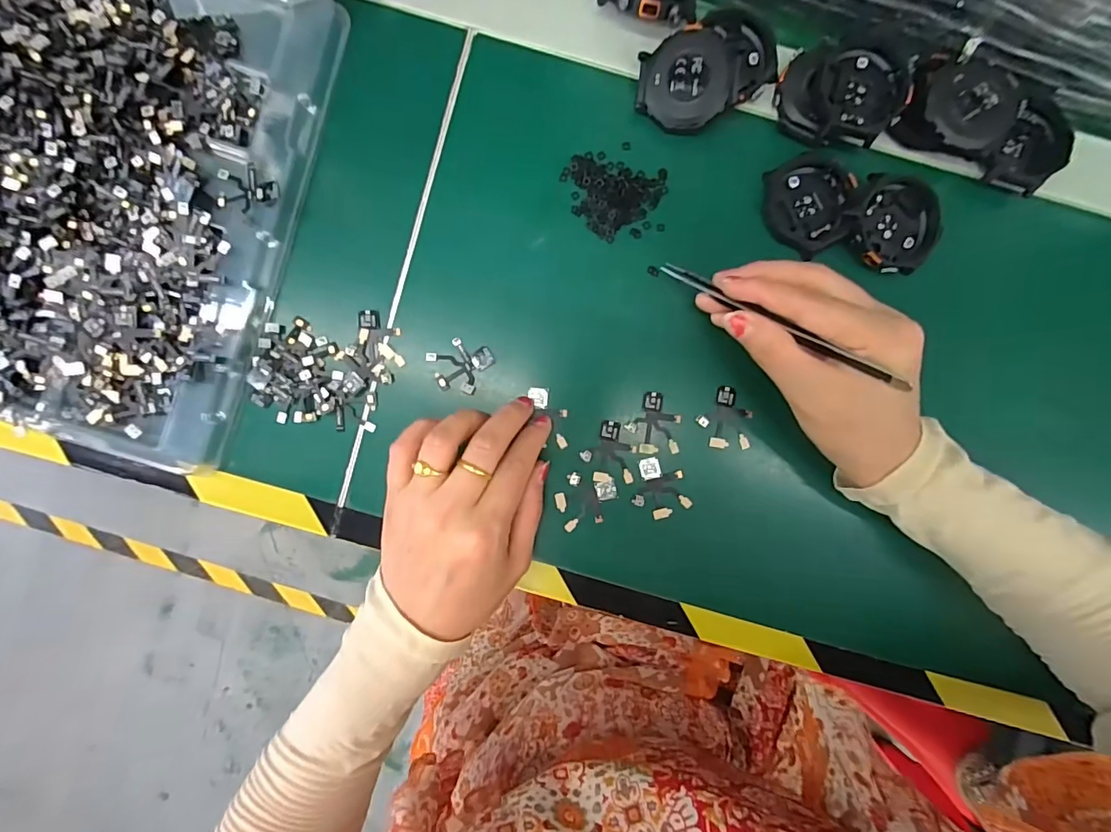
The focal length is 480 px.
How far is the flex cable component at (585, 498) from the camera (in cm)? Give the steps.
Edge pixels: (553, 495), (618, 495)
Actual size across the line of sight ≈ 3.7 cm
Size in pixels = 618 - 553 = 65 px
Distance = focal length × actual size / size in pixels = 480 × 3.7 / 65 = 27.3 cm
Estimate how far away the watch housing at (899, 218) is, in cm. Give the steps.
Edge pixels: (888, 173), (888, 274)
Actual size across the line of sight ≈ 5.6 cm
Size in pixels = 274 - 173 = 101 px
Distance = focal length × actual size / size in pixels = 480 × 5.6 / 101 = 26.6 cm
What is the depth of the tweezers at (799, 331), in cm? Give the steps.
Edge pixels: (661, 265), (907, 390)
Actual size across the line of sight ≈ 13.7 cm
Size in pixels = √((907 - 661)² + (390 - 265)²) = 276 px
Distance = focal length × actual size / size in pixels = 480 × 13.7 / 276 = 23.8 cm
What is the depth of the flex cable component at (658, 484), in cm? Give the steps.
Edge pixels: (656, 457), (656, 520)
Actual size across the line of sight ≈ 3.6 cm
Size in pixels = 520 - 457 = 63 px
Distance = focal length × actual size / size in pixels = 480 × 3.6 / 63 = 27.4 cm
